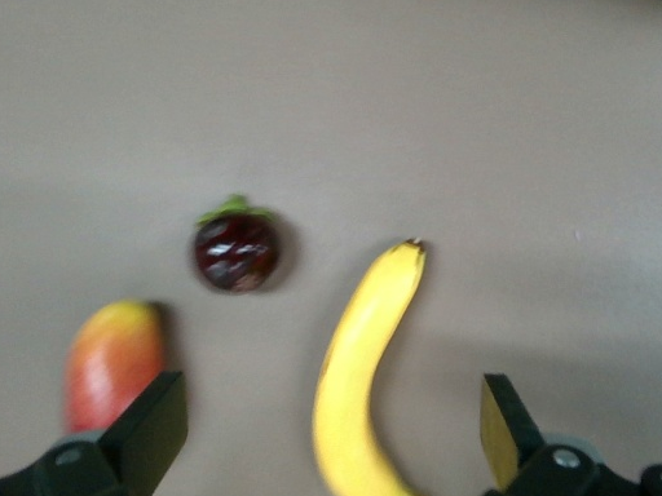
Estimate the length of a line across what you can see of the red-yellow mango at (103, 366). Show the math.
Real span ≈ 6.2 cm
Edges: (66, 366), (163, 366)
Apparent span = 163 − 66 = 97 px
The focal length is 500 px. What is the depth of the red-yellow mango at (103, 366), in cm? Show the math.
Depth = focal length × real span / apparent span = 500 × 6.2 / 97 = 32.0 cm
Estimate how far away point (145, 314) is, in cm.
35.0
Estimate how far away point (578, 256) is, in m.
0.345
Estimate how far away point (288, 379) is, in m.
0.364
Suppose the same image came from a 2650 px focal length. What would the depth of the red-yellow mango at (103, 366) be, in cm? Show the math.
Depth = focal length × real span / apparent span = 2650 × 6.2 / 97 = 169.4 cm
